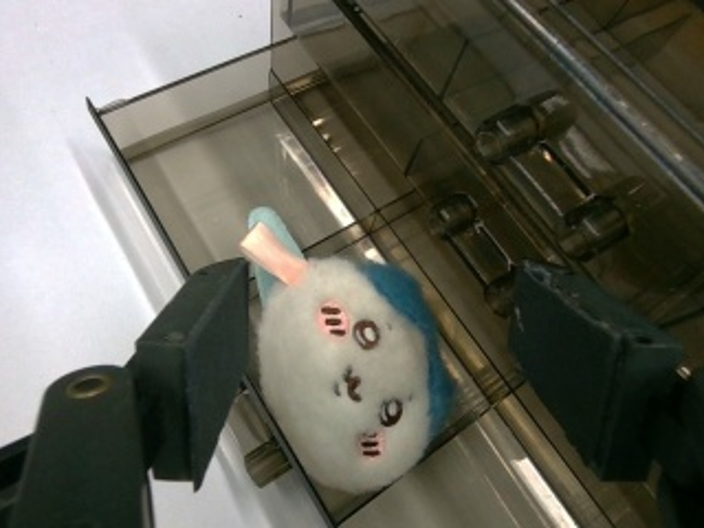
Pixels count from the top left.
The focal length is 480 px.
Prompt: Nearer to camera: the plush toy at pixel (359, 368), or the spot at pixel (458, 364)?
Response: Going with the plush toy at pixel (359, 368).

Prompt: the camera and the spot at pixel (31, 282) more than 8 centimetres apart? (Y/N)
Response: Y

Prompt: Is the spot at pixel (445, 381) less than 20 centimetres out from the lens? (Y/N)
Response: Y

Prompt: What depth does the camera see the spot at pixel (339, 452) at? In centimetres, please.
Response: It's 12.0 centimetres away.

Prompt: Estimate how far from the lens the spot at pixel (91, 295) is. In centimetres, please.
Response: The spot at pixel (91, 295) sits about 15.8 centimetres away.

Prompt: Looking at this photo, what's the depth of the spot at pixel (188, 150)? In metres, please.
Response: I'd estimate 0.185 metres.

